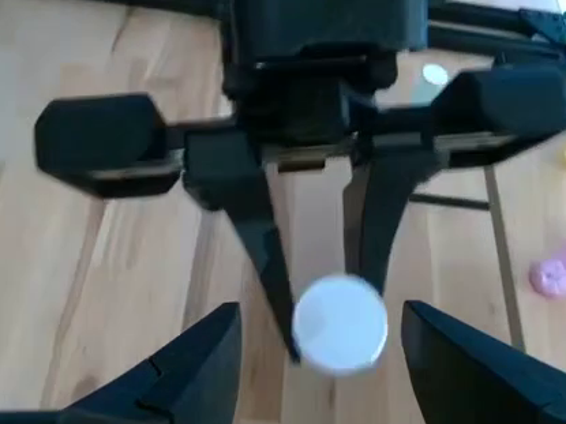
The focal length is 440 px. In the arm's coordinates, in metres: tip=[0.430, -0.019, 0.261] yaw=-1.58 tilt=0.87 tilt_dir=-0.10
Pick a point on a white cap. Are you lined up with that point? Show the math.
White cap: at (340, 322)
Going straight down, the gripper lands at: (314, 343)
Offset right in the image ≈ 0.008 m
Offset up in the image ≈ 0.006 m
Image right, in the arm's axes = (cos(yaw), sin(yaw)) = (cos(-1.58), sin(-1.58)) = (-0.009, -1.000)
Image up, in the arm's axes = (-sin(yaw), cos(yaw)) = (1.000, -0.009)
Move = offset right * image right + offset up * image up = 0.008 * (-0.009, -1.000) + 0.006 * (1.000, -0.009) = (0.006, -0.008) m
Goal = tip + move = (0.430, -0.019) + (0.006, -0.008) = (0.436, -0.027) m
Length of the move = sqrt(0.006^2 + (-0.008)^2) = 0.010 m
Lined up (within 0.02 m)? 0.010 < 0.02, so yes
